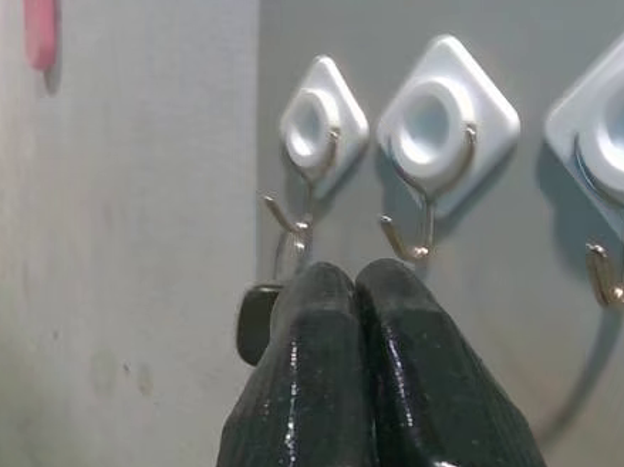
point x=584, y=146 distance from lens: 5.2 inches.
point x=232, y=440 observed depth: 2.5 inches.
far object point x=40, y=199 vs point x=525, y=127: Point x=40, y=199.
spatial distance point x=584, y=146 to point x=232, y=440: 4.2 inches.
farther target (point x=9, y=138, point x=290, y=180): Point x=9, y=138.
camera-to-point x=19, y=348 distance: 34.1 inches.
